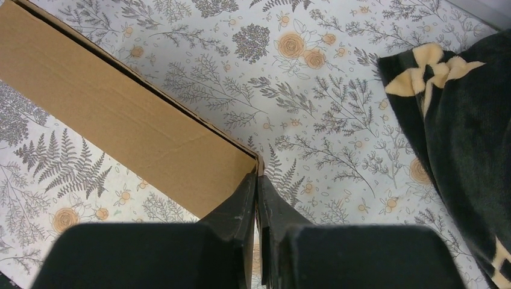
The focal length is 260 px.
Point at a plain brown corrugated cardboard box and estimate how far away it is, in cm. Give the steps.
Position in the image: (175, 150)
Edges: (94, 143), (139, 77)
Span in the image = √((139 - 94)² + (143 - 77)²) = 80 px
Actual span ≈ 6.3 cm
Depth = focal length · actual span / span in the image = 260 · 6.3 / 80 = 20.5 cm
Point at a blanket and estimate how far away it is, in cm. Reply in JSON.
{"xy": [448, 87], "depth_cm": 32.4}
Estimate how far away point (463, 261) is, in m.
0.35
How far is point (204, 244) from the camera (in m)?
0.03
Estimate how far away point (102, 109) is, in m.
0.20
